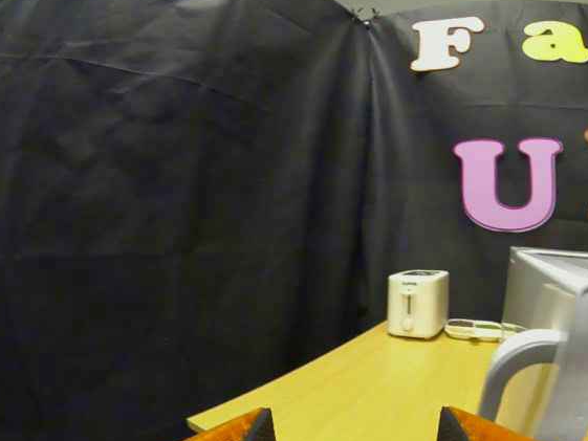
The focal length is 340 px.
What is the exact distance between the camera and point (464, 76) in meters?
0.882

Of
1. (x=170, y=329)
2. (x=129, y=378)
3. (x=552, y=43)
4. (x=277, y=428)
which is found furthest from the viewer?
(x=552, y=43)

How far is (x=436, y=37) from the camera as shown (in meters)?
0.983

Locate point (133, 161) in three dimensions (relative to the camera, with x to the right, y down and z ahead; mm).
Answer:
(-267, -116, 505)

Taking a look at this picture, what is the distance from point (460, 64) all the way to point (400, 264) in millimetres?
783

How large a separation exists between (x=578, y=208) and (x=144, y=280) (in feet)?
3.139

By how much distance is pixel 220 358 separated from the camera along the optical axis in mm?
572

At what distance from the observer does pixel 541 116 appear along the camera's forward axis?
0.697 metres

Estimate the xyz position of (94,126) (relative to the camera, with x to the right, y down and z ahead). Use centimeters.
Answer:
(-32.6, -18.2, 45.3)

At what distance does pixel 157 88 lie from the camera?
53.9 cm

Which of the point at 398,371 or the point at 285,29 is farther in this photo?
the point at 285,29

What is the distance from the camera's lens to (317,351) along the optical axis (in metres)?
0.791

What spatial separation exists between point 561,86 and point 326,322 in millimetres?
1025

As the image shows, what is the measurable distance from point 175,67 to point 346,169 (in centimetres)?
59.2

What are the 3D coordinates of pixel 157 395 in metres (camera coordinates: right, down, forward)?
(-0.249, 0.319, 0.465)

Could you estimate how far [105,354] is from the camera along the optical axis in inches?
16.60

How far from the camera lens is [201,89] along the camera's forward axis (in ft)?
1.999

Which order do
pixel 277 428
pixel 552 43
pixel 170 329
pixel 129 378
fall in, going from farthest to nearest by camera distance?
pixel 552 43 → pixel 170 329 → pixel 129 378 → pixel 277 428

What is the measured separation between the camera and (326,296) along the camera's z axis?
851 mm

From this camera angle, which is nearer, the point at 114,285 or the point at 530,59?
the point at 114,285

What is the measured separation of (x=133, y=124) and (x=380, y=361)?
644 millimetres

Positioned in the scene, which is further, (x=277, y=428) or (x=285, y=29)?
(x=285, y=29)

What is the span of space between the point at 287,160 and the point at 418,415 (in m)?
0.647
